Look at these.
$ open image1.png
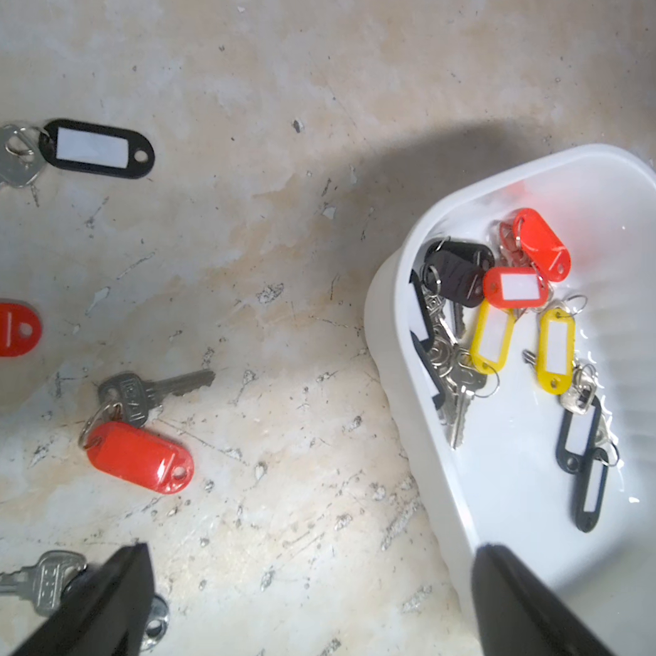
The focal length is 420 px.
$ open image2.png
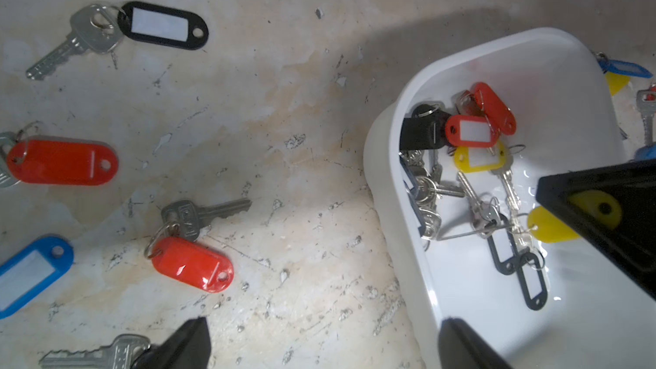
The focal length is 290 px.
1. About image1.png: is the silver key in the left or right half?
left
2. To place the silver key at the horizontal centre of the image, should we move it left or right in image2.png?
right
